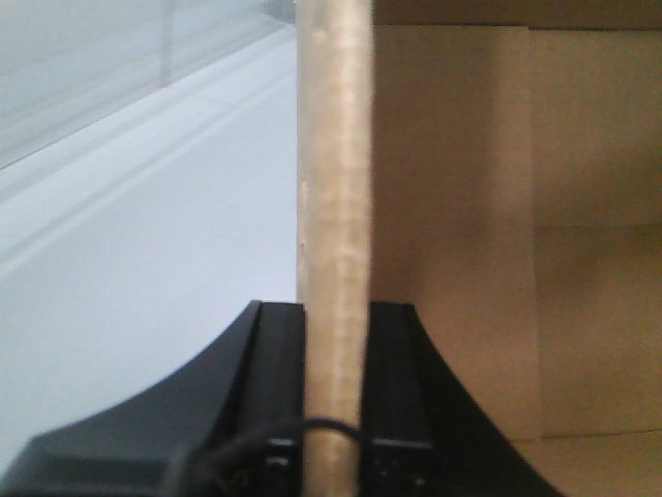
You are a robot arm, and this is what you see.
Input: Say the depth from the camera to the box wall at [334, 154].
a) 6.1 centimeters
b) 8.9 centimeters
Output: b)
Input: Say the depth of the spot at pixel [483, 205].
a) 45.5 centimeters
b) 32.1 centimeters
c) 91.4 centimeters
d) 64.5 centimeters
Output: b)
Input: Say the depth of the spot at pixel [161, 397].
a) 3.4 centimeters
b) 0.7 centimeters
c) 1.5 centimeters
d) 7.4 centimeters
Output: d)
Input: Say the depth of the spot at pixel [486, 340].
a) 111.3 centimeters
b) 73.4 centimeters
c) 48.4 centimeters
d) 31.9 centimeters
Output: d)
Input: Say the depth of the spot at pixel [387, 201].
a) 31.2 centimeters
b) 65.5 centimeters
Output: a)
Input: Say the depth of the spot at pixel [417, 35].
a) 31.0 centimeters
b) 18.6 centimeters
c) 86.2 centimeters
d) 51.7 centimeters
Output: a)
